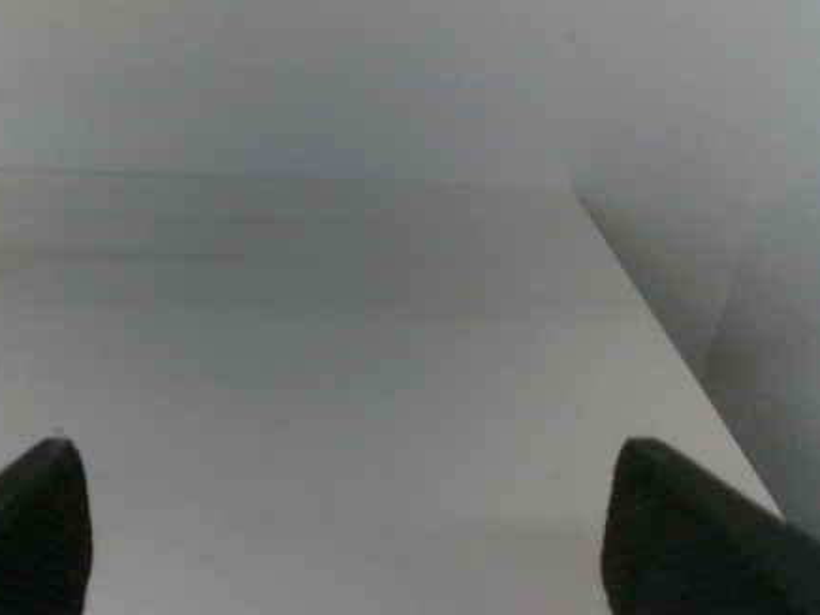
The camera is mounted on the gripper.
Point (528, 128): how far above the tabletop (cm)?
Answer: 5.0 cm
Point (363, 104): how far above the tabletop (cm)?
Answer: 6.4 cm
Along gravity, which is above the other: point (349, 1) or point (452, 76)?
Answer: Point (349, 1)
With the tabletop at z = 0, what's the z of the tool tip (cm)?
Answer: 15.7 cm
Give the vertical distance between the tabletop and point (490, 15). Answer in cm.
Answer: 13.0 cm
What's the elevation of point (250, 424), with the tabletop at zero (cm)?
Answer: 0.0 cm
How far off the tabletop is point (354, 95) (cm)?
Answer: 7.1 cm
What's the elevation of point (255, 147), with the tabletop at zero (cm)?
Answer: 2.9 cm
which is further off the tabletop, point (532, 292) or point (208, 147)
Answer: Point (208, 147)
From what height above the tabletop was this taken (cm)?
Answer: 24.2 cm
